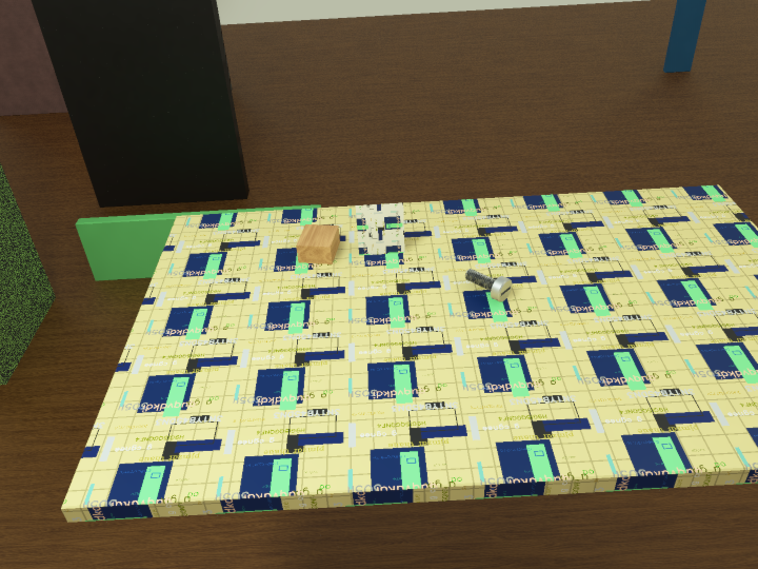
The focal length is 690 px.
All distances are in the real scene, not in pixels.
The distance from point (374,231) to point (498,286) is 0.239 metres.
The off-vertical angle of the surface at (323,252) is 2°.
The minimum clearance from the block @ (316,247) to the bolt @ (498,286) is 0.229 metres.
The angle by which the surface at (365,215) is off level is 90°.
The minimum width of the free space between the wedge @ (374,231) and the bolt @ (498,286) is 0.137 metres.
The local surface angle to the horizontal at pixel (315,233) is 0°.
